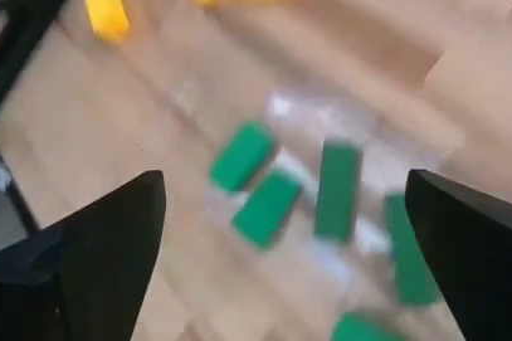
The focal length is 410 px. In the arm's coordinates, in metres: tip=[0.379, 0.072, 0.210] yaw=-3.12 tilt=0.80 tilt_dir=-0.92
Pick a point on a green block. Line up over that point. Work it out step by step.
Green block: at (259, 218)
Going straight down, the gripper lands at: (427, 212)
Error right in the picture ≈ -0.126 m
Error up in the picture ≈ -0.003 m
Picture right, in the arm's axes = (cos(yaw), sin(yaw)) = (cos(-3.12), sin(-3.12)) = (-1.000, -0.022)
Picture up, in the arm's axes = (-sin(yaw), cos(yaw)) = (0.022, -1.000)
Move = error right × picture right + error up × picture up = -0.126 × (-1.000, -0.022) + (-0.003) × (0.022, -1.000) = (0.126, 0.006) m
Goal = tip + move = (0.379, 0.072) + (0.126, 0.006) = (0.505, 0.078) m
Length of the move = √(0.126² + 0.006²) = 0.126 m
Lined up before moving (within 0.02 m)? 0.126 ≥ 0.02, so no
